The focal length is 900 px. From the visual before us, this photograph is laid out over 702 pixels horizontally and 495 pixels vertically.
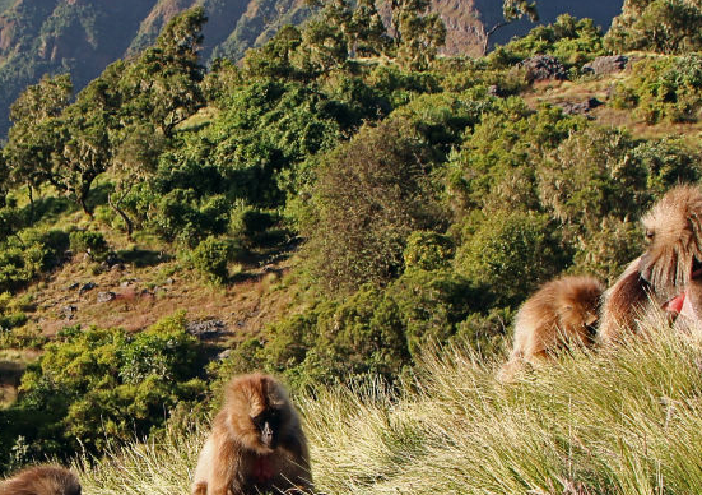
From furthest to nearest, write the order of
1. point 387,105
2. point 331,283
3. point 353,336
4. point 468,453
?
point 387,105 > point 331,283 > point 353,336 > point 468,453

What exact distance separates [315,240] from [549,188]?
764 centimetres

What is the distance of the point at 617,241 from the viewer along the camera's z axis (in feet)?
70.0

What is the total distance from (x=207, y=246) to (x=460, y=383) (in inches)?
951

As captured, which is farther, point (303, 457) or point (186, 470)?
point (186, 470)

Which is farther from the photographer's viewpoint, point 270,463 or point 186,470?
point 186,470

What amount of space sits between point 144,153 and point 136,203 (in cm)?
263

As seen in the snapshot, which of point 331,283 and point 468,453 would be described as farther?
point 331,283

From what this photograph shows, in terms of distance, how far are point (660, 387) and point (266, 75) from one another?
4233 centimetres

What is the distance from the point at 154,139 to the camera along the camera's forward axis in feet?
119

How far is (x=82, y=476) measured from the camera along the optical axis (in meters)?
7.43

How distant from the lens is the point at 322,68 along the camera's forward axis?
46353 millimetres

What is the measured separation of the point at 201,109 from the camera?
153 feet

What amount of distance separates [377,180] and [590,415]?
83.0ft

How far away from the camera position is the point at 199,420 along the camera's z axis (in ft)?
42.3

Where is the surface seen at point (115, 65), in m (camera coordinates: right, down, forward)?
(-14.30, -10.91, 54.30)

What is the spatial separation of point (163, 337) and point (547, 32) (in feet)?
115

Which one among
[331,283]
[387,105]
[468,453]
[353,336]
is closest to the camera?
[468,453]

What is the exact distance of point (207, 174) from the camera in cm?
3496

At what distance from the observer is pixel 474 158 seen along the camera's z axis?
30.9 meters

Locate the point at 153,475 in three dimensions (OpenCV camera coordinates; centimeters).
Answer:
(-158, 181, 692)

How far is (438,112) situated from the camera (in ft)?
117

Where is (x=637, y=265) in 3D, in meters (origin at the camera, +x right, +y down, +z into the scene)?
(1.85, 0.14, 6.25)
